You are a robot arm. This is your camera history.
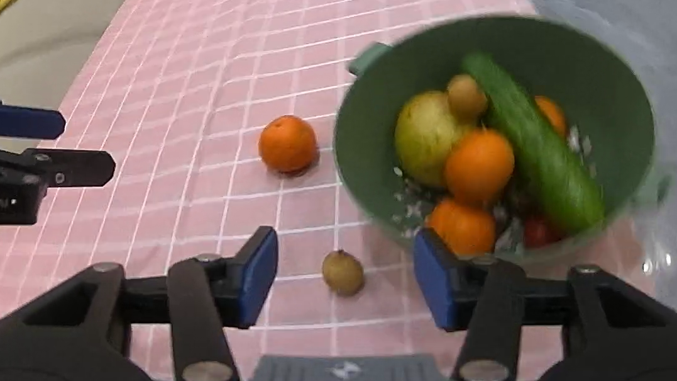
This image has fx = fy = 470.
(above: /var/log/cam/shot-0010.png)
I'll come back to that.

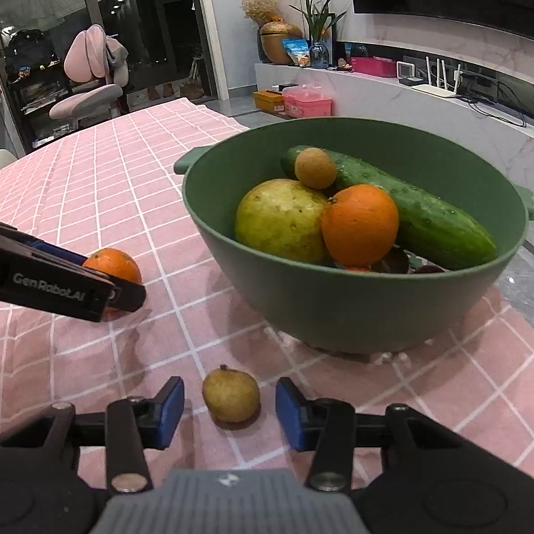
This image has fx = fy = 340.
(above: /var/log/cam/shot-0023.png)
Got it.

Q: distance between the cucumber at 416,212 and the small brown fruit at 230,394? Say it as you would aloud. Fourteen centimetres.
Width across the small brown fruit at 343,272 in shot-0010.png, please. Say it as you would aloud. Three centimetres.
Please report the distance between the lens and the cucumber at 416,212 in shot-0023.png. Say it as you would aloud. Sixteen centimetres.
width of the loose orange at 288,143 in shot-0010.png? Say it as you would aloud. Five centimetres.
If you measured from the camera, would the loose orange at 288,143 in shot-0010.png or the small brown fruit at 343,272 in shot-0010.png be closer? The small brown fruit.
